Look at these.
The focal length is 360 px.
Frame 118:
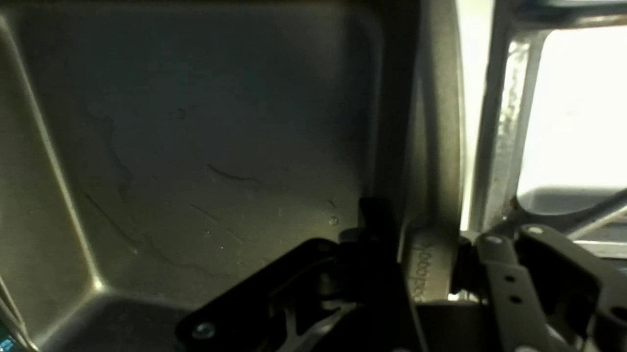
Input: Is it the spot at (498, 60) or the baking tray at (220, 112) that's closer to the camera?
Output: the spot at (498, 60)
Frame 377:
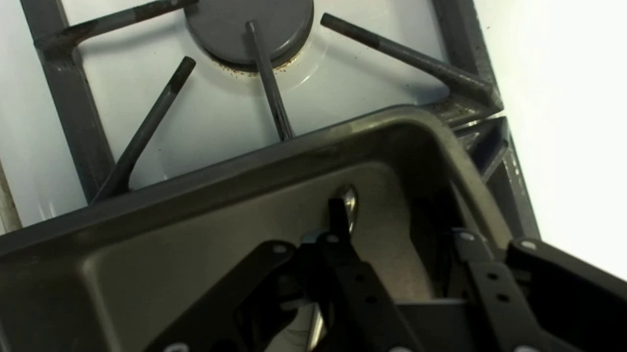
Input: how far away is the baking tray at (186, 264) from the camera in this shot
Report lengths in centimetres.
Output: around 19.9 cm
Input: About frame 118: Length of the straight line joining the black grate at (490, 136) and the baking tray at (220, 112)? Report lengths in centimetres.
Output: around 12.4 cm
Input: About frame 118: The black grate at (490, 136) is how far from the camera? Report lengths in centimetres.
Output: around 16.0 cm
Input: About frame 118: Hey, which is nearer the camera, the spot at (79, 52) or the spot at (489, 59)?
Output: the spot at (489, 59)
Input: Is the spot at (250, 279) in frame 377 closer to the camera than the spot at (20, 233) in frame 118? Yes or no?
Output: yes
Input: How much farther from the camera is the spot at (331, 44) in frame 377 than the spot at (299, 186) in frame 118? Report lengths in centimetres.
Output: 7.4 cm
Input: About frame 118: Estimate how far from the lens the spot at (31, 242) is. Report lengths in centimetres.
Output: around 20.0 cm
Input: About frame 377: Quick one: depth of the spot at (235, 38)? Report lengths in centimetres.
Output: around 22.4 cm
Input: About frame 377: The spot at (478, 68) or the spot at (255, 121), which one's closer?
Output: the spot at (478, 68)
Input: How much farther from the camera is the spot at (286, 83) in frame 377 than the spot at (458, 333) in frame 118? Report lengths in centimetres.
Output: 16.7 cm
